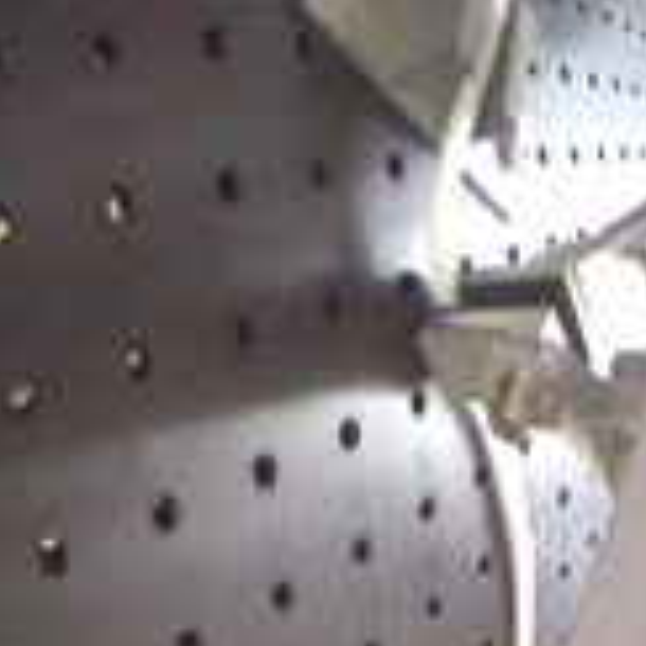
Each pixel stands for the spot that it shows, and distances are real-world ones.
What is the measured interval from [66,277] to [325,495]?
72mm

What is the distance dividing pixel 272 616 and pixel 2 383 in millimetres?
73

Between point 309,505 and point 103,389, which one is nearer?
point 103,389

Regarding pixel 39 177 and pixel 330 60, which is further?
pixel 330 60

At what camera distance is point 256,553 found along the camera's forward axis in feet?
0.405

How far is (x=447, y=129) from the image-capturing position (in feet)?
0.452

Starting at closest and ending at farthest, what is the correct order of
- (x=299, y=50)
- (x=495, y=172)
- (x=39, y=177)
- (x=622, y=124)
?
(x=39, y=177) → (x=299, y=50) → (x=495, y=172) → (x=622, y=124)

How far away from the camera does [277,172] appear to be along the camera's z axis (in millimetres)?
126

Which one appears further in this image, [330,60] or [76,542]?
[330,60]

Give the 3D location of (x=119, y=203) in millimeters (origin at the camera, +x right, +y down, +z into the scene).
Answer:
(-44, -19, 115)

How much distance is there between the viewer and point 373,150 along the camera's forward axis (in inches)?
5.58

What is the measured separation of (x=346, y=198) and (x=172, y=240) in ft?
0.151

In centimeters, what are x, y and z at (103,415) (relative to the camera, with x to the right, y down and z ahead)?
(-4.3, 1.4, 10.4)

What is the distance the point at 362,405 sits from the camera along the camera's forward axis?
14.0 centimetres

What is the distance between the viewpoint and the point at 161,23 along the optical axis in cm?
10.9

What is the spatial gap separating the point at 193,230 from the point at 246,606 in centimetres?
6.5

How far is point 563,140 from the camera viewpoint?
0.196 metres

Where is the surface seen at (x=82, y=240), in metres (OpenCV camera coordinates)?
(-0.047, -0.012, 0.101)

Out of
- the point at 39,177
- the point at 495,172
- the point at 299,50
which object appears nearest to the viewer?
the point at 39,177

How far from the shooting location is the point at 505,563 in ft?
0.582

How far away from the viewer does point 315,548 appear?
5.22 inches

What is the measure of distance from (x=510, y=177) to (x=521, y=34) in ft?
0.142

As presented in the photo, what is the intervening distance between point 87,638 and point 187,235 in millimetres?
67
